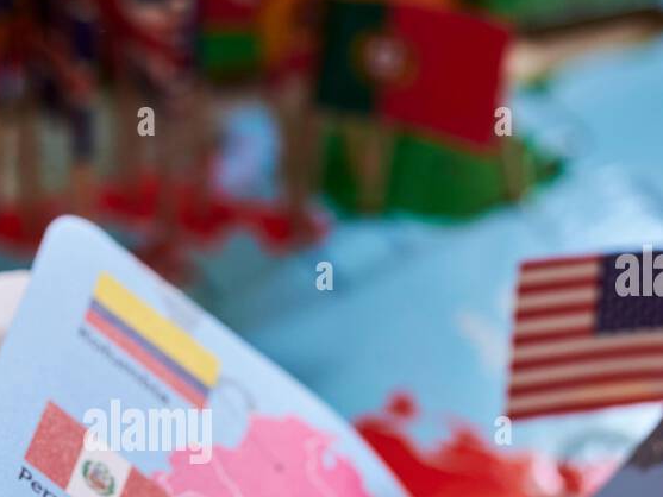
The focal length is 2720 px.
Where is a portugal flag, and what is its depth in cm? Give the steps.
Position in the image: (413, 67)
Opposite edges: (320, 43), (501, 89)
Apparent span = √((501 - 320)² + (89 - 43)²) = 187 px
Real span ≈ 4.0 cm
Depth = focal length × real span / apparent span = 2720 × 4.0 / 187 = 58.2 cm
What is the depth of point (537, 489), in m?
0.510
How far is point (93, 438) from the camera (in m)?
0.344
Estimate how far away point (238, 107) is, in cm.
72.1
